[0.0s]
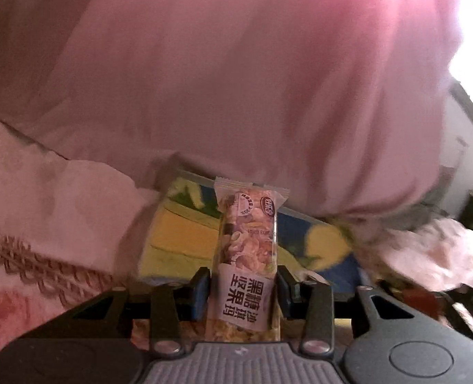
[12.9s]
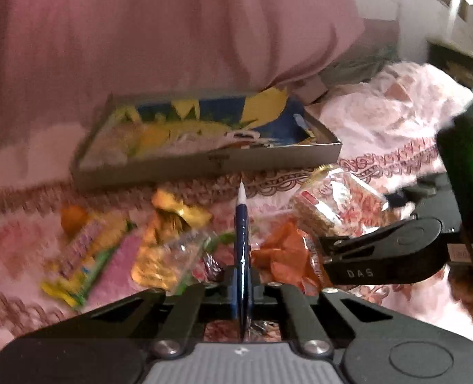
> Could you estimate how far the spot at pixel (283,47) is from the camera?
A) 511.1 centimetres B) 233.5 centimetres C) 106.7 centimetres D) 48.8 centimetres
D
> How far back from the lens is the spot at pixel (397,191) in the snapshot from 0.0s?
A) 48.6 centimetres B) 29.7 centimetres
A
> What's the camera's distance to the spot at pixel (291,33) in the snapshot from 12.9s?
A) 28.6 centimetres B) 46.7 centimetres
B
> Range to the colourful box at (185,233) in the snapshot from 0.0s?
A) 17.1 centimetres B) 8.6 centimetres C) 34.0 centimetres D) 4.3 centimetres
C
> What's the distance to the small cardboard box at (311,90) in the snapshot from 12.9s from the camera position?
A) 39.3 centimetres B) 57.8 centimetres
B
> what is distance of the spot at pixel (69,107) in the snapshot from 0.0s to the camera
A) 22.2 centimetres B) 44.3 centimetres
B
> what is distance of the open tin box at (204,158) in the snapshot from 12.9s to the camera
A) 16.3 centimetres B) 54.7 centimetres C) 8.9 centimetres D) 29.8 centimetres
D
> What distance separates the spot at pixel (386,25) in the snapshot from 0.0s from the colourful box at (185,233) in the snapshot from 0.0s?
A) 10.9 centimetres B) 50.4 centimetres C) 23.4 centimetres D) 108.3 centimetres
B
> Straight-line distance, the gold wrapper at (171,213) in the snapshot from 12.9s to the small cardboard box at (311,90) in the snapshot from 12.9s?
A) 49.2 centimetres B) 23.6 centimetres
A
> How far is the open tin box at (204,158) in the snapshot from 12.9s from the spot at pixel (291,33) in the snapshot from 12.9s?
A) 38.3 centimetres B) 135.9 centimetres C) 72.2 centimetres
A
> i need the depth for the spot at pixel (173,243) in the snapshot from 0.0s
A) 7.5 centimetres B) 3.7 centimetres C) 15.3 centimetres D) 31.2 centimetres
D
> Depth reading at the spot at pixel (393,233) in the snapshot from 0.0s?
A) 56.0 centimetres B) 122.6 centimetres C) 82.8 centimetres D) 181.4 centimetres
A
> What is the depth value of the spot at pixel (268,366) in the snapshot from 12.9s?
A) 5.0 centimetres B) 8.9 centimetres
A
